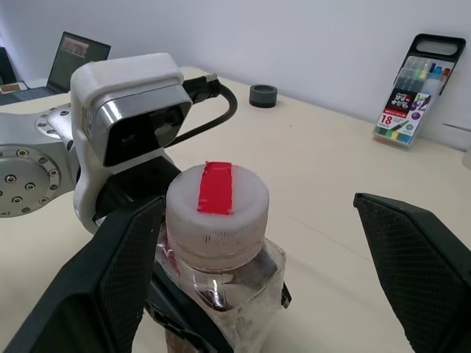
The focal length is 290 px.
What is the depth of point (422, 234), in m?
0.069
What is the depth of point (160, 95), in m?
0.124
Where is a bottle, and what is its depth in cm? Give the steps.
Position in the image: (218, 255)
Edge pixels: (215, 323), (229, 163)
Apparent size = sqrt((229 - 215)**2 + (323 - 163)**2) = 161 px
Real size ~ 6.4 cm
Depth = focal length * real size / apparent size = 290 * 6.4 / 161 = 11.5 cm
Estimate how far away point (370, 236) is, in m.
0.094
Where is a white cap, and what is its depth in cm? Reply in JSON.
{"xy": [211, 242], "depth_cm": 10.2}
